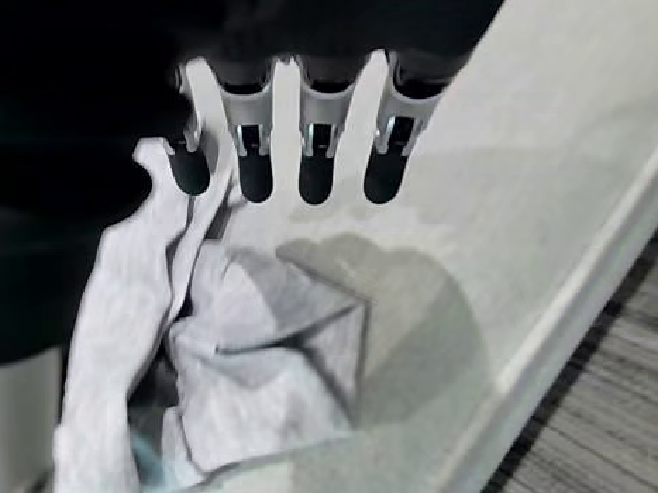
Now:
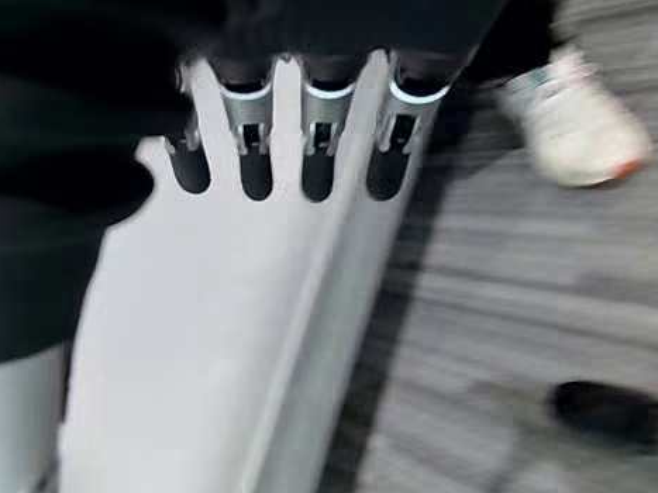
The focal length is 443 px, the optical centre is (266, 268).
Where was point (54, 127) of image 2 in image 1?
on the gripper
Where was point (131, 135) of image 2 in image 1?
on the gripper
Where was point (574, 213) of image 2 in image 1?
out of view
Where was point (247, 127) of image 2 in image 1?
on the gripper
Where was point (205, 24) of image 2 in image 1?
on the gripper
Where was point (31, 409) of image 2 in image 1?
on the gripper
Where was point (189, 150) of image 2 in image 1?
on the gripper
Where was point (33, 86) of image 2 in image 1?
on the gripper
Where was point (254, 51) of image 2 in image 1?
on the gripper
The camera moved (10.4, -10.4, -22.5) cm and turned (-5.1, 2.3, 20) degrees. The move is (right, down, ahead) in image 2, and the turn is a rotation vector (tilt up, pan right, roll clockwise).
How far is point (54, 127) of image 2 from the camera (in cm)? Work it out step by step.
In image 1: it moves with the camera, so can't triangulate
Depth by eye: about 5.6 cm
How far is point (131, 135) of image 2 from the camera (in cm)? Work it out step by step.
In image 1: it moves with the camera, so can't triangulate
Depth by eye: about 6.4 cm
